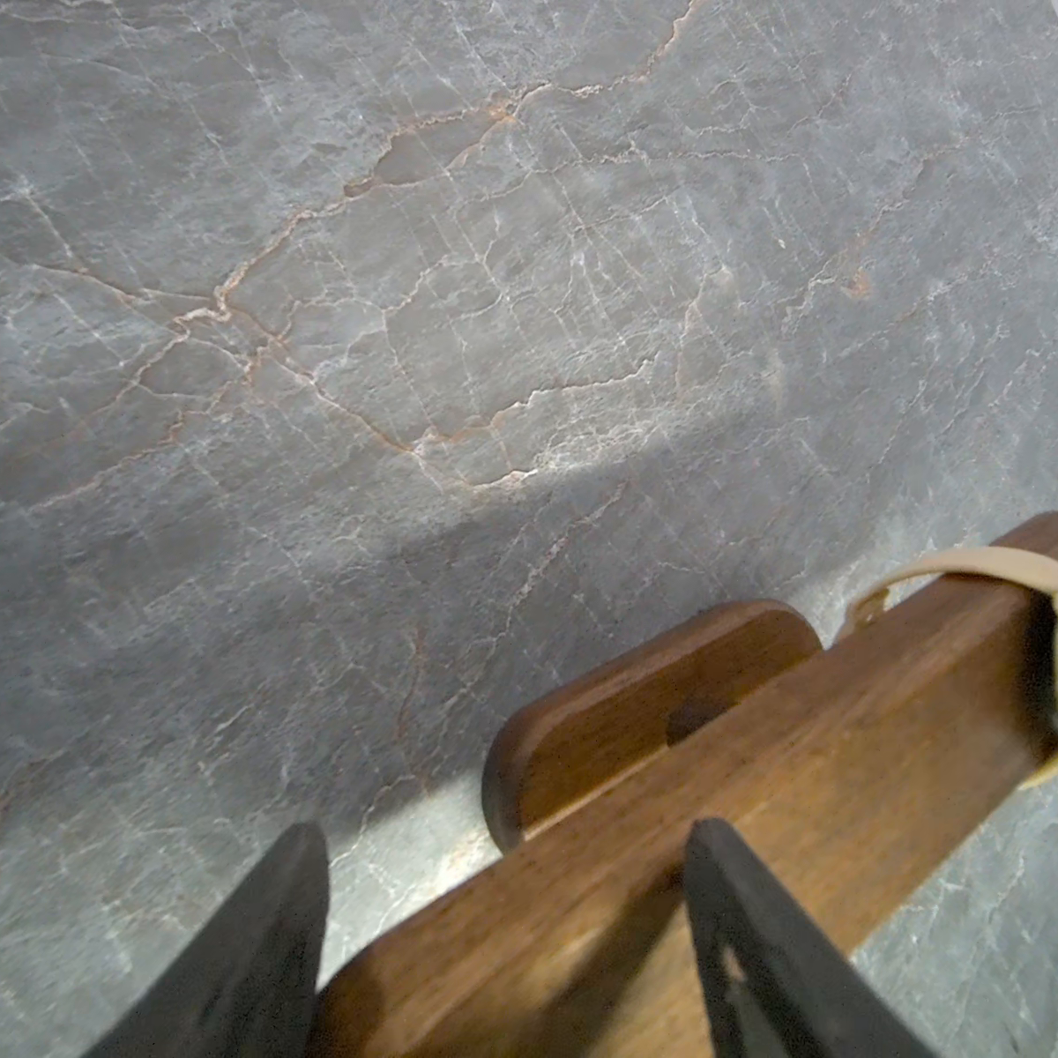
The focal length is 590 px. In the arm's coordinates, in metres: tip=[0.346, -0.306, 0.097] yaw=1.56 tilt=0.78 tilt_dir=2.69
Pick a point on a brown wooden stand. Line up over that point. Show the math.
Brown wooden stand: at (867, 758)
Going straight down, the gripper lands at: (495, 857)
Error right in the image ≈ 0.073 m
Error up in the image ≈ 0.011 m
Image right, in the arm's axes = (cos(yaw), sin(yaw)) = (cos(1.56), sin(1.56)) = (0.011, 1.000)
Image up, in the arm's axes = (-sin(yaw), cos(yaw)) = (-1.000, 0.011)
Move = error right × image right + error up × image up = 0.073 × (0.011, 1.000) + 0.011 × (-1.000, 0.011) = (-0.010, 0.073) m
Target = tip + move = (0.346, -0.306) + (-0.010, 0.073) = (0.336, -0.233) m
Distance to move = √((-0.010)² + 0.073²) = 0.074 m
Already lined up (within 0.02 m)? 0.074 ≥ 0.02, so no
